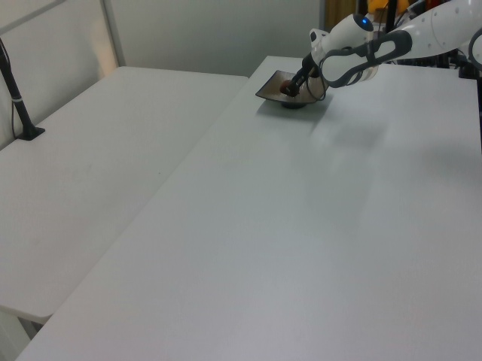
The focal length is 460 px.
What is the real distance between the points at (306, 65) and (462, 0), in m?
0.486
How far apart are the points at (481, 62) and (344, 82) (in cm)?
35.1
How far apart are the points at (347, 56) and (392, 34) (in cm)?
12.6
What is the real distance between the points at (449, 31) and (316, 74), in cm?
44.1
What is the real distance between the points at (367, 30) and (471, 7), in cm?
29.5
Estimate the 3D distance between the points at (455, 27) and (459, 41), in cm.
3.9
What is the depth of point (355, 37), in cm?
126.8
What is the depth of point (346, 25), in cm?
126.9
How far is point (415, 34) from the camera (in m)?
1.103
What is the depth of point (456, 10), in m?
1.038
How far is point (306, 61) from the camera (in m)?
1.413
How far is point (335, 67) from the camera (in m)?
1.228
